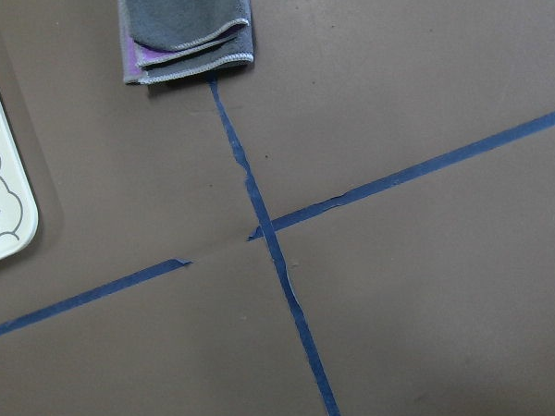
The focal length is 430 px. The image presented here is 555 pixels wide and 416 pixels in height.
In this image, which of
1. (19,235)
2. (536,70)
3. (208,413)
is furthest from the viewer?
(19,235)

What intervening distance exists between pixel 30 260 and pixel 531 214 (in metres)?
0.43

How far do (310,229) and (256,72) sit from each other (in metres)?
0.14

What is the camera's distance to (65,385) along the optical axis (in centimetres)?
39.1

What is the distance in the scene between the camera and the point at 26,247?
0.40m

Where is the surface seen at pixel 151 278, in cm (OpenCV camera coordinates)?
(-11.2, 6.3, 38.0)

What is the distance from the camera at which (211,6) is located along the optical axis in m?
0.36

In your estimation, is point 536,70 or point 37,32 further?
point 37,32

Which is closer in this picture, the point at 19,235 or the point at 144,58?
the point at 144,58

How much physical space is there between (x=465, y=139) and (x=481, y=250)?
8.9 centimetres

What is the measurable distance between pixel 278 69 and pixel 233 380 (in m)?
0.27

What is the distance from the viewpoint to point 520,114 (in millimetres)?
337

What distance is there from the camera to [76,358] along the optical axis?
0.39 metres

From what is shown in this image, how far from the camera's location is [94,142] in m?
0.39

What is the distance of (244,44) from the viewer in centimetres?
35.9

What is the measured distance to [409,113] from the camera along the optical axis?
1.147 feet

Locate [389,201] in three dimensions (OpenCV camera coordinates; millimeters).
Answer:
(92, -6, 350)

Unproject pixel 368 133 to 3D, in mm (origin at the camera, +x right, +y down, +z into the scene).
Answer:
(75, -62, 354)

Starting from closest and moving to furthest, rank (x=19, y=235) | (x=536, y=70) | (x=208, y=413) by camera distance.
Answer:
(x=536, y=70)
(x=208, y=413)
(x=19, y=235)

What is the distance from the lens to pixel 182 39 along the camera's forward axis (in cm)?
36.7

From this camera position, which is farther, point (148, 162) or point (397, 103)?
point (148, 162)

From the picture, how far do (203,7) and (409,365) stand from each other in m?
0.34

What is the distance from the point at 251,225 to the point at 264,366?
120 mm
